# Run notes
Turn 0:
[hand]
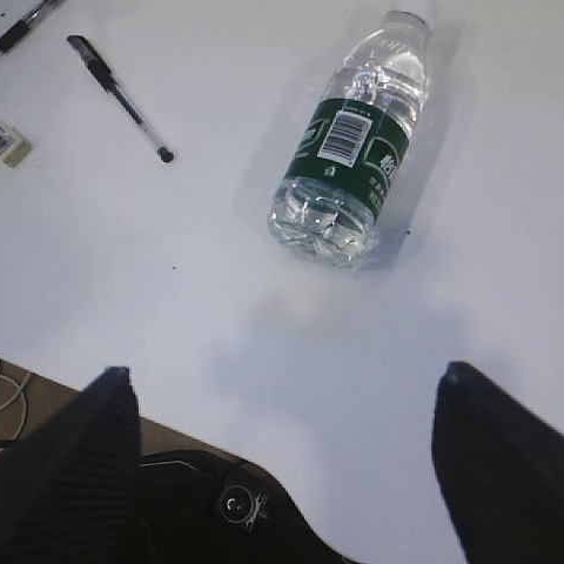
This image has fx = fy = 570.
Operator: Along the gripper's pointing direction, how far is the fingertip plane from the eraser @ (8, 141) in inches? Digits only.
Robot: 13.4
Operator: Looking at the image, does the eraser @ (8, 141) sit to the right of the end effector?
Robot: No.
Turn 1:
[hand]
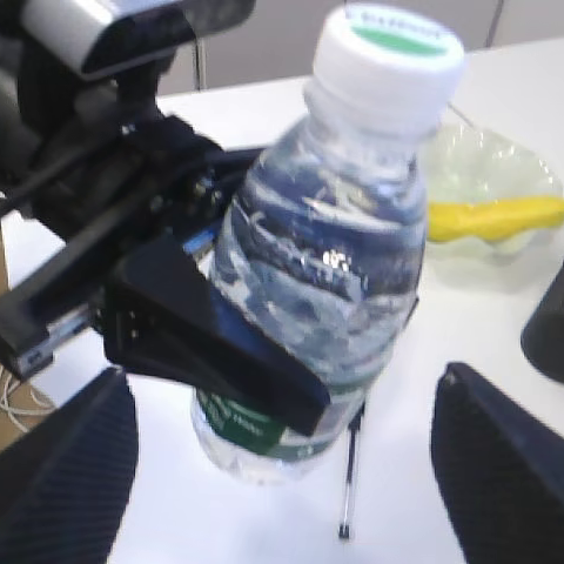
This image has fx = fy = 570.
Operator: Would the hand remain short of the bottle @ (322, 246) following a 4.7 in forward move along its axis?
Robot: No.
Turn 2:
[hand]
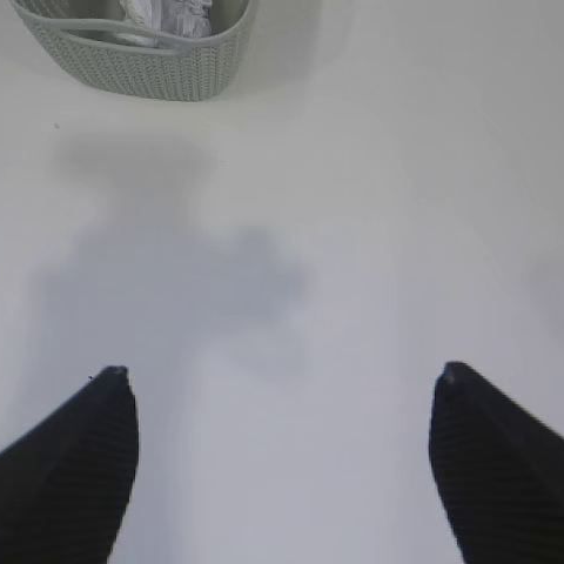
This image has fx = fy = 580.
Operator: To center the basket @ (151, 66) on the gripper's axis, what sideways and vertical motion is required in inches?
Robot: 3.1 to the left, then 1.3 up
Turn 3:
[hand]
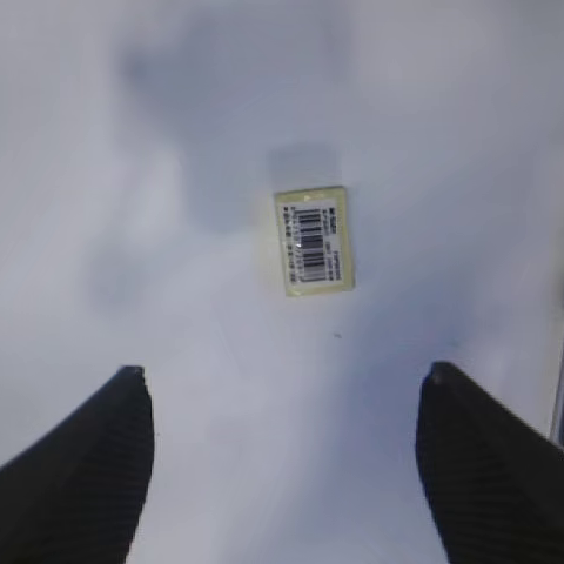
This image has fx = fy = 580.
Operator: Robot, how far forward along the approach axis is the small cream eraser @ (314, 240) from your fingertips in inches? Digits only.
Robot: 3.0
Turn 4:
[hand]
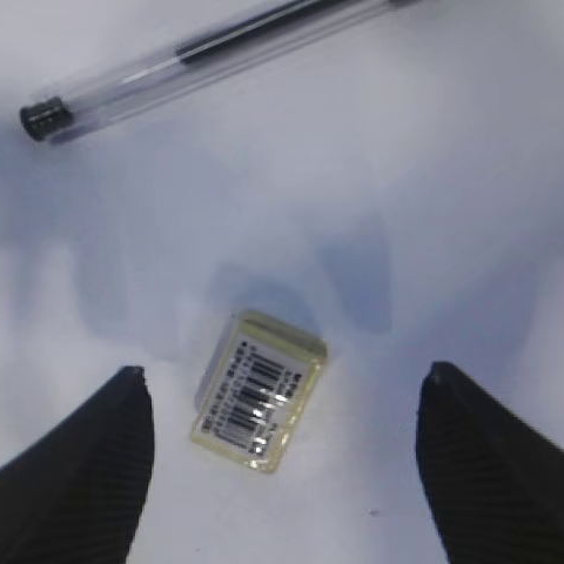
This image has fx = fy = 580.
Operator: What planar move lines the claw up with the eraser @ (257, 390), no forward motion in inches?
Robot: 0.2 to the left, then 0.3 down
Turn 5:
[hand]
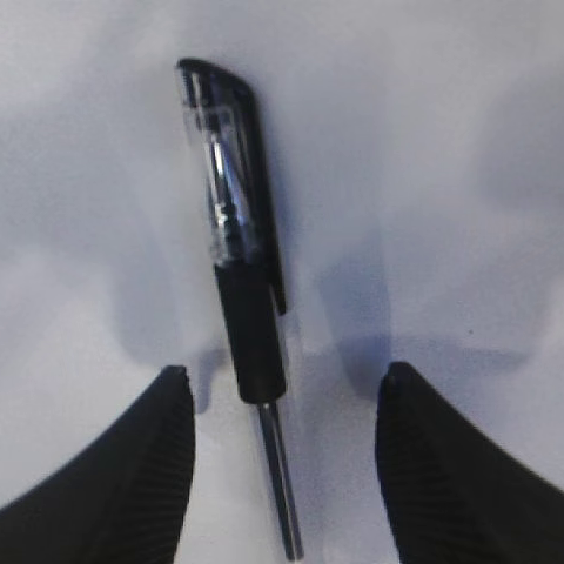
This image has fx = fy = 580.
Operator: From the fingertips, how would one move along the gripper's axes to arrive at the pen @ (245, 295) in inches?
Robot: 0.3 to the left, then 0.8 up, then 0.1 forward
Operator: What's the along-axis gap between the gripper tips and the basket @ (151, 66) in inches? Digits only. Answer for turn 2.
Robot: 11.4
